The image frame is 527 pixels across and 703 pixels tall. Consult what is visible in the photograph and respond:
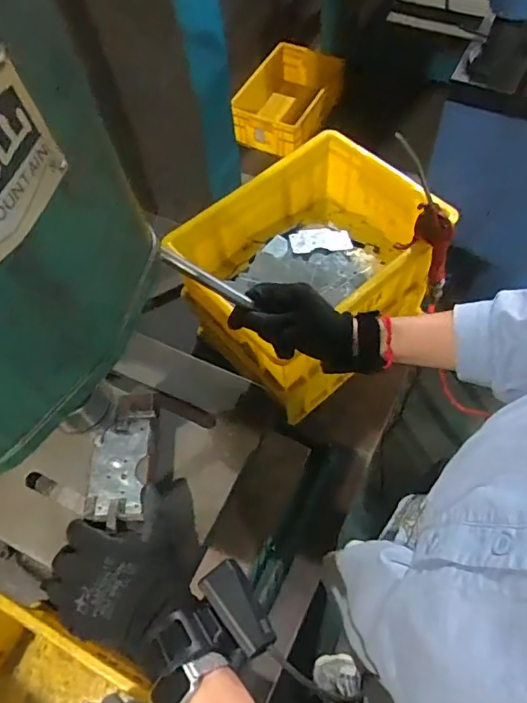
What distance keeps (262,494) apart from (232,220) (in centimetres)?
41.0

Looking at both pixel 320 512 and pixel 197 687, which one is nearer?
pixel 197 687

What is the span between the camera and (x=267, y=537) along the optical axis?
0.719 metres

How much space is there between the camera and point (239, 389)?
0.558 meters

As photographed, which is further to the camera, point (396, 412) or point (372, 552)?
point (396, 412)

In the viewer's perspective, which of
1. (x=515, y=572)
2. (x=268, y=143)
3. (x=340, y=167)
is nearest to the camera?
(x=515, y=572)

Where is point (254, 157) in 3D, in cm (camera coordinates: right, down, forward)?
(-4.2, -86.9, 229.4)

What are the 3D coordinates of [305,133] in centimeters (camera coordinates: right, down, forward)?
(17.7, -93.1, 218.7)

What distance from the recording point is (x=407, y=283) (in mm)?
758

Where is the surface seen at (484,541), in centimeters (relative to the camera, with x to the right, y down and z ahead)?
(13.2, 11.3, 30.5)

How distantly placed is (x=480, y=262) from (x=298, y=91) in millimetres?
1498

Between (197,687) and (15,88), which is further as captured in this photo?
(197,687)

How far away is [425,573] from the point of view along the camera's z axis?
1.086 ft

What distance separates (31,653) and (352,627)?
18.66 inches

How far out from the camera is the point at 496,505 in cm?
31.5

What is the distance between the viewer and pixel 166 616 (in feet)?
1.305

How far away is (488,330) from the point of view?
47.7 centimetres

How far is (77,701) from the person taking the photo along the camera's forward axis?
66.9 centimetres

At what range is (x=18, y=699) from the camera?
0.678 meters

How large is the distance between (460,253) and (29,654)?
1456mm

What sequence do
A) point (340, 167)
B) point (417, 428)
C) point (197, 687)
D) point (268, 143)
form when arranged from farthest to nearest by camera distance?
point (268, 143) → point (417, 428) → point (340, 167) → point (197, 687)

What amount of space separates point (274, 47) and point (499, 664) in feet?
8.753

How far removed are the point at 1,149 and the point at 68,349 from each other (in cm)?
9.6
